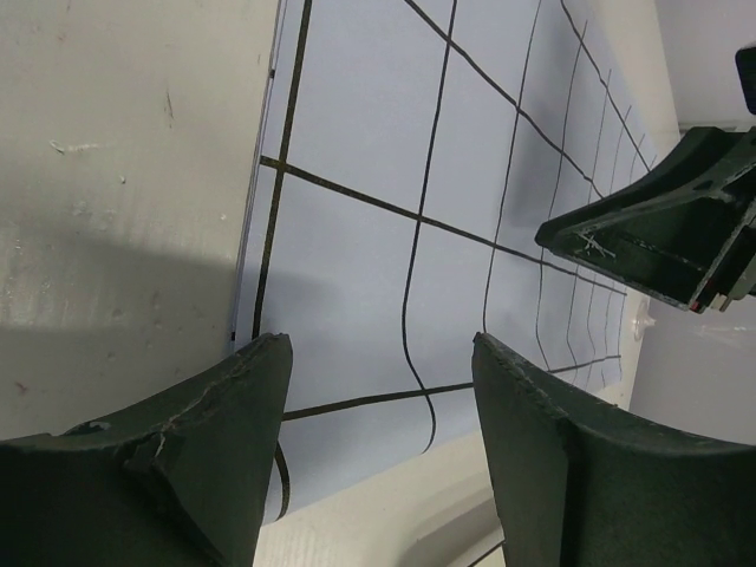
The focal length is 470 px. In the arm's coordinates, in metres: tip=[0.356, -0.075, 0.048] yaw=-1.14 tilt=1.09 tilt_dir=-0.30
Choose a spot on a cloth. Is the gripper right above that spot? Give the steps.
Cloth: pixel (354, 213)
Spot straight below the gripper: (311, 329)
Gap right in the picture ≈ 0.023 m
Gap up in the picture ≈ 0.042 m
Picture right, in the arm's axes = (cos(yaw), sin(yaw)) = (cos(-1.14), sin(-1.14)) = (0.418, -0.909)
Picture up, in the arm's axes = (-sin(yaw), cos(yaw)) = (0.909, 0.418)
Move = gap right × picture right + gap up × picture up = 0.023 × (0.418, -0.909) + 0.042 × (0.909, 0.418) = (0.048, -0.003) m
Target = tip + move = (0.356, -0.075) + (0.048, -0.003) = (0.404, -0.078) m
Length of the move = √(0.048² + (-0.003)²) = 0.048 m
Lined up (within 0.02 m)? 0.048 ≥ 0.02, so no
